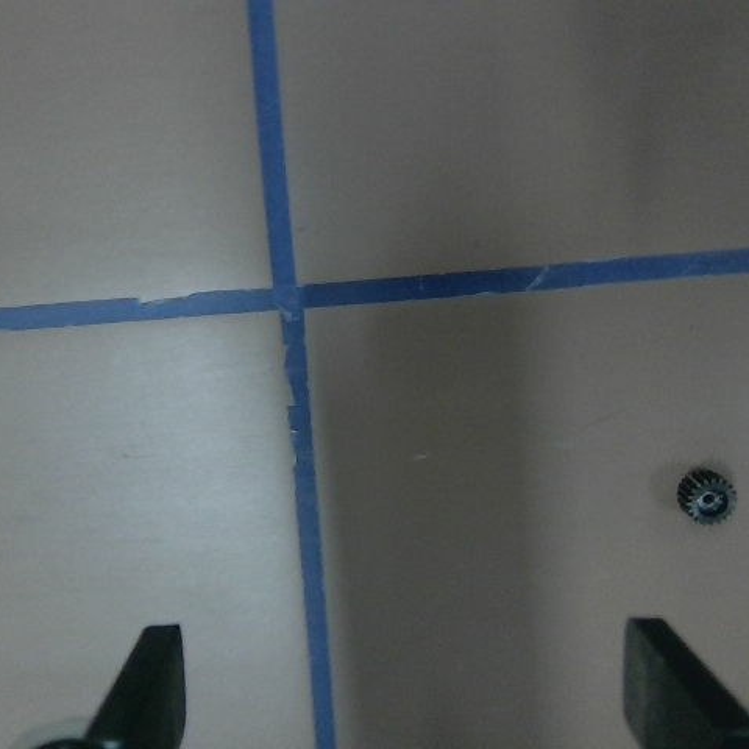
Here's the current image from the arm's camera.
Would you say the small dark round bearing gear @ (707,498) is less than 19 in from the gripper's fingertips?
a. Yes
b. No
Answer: a
